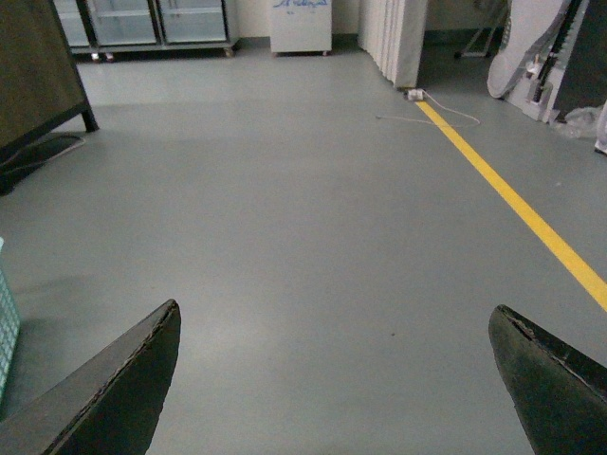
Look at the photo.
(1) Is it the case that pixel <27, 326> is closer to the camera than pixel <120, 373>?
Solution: No.
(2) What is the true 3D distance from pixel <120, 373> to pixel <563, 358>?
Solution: Roughly 8.8 centimetres in a straight line.
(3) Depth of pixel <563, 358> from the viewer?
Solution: Around 7.6 centimetres.
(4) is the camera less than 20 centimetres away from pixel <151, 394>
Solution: Yes.
